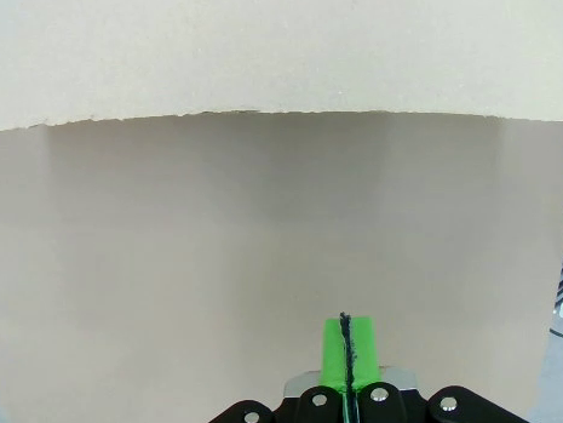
> Work out how far the point at (311,146) is from the camera's viewpoint. (in mm)
320 mm.
> What is the distance between the camera and the point at (274,154)? (in mm)
322 mm.
> Need depth of the point at (158,416) from the camera. (in mm)
391 mm.
